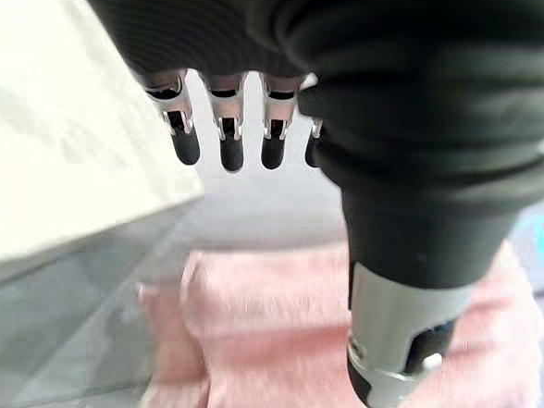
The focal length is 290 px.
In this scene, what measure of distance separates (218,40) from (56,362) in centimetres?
60.6

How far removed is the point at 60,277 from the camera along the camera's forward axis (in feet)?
1.42

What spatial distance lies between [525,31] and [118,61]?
300 millimetres

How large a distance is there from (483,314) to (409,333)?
0.849 ft

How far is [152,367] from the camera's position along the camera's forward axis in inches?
16.73

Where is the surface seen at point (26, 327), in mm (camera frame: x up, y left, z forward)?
(-208, 412, 468)

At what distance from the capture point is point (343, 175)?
0.202ft

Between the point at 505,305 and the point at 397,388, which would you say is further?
the point at 505,305

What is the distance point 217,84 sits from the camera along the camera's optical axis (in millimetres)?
137

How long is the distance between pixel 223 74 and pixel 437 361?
11.0 cm

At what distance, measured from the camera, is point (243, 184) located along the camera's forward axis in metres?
0.35

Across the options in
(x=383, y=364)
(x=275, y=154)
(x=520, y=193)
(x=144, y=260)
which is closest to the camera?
(x=520, y=193)

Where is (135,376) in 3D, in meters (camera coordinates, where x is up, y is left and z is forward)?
(-0.271, 0.215, 0.436)

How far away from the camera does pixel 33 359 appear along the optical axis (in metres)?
0.48

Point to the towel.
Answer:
[282, 357]

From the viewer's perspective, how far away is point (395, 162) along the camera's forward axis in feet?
0.16

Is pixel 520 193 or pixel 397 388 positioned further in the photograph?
pixel 397 388

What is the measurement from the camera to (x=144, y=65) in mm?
98
